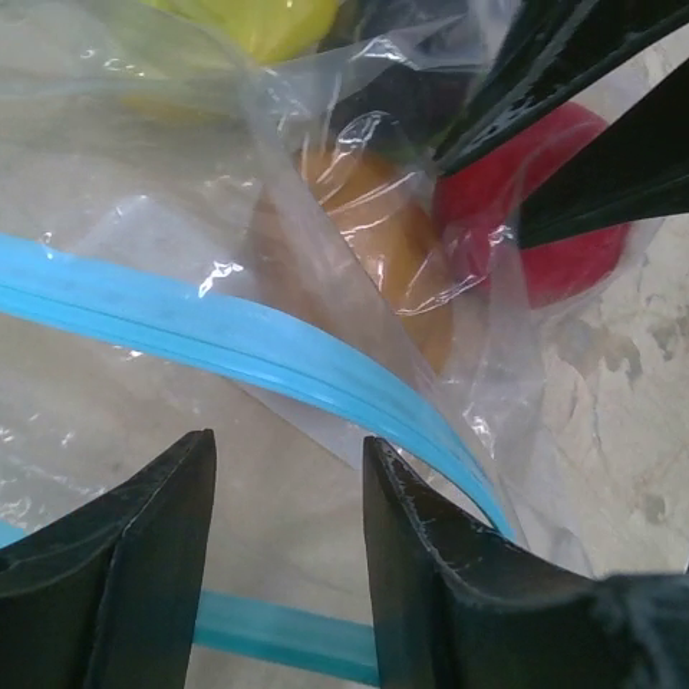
left or right the red fruit seen at (x=477, y=197): Right.
the blue zip strip seen at (x=282, y=635) distance (gripper tips): 7.5 cm.
axial distance tip to the red fruit seen at (x=477, y=197): 10.9 cm.
